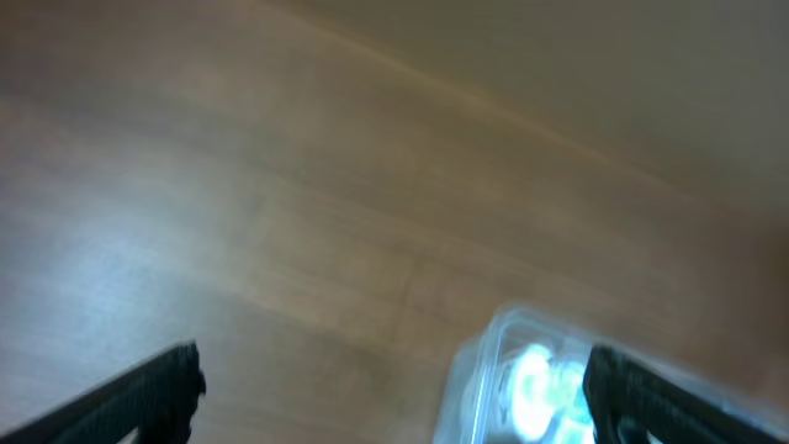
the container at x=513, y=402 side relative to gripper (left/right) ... Right
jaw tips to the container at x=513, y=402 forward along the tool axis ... 141 millimetres
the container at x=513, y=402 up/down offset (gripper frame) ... Down: 183 millimetres
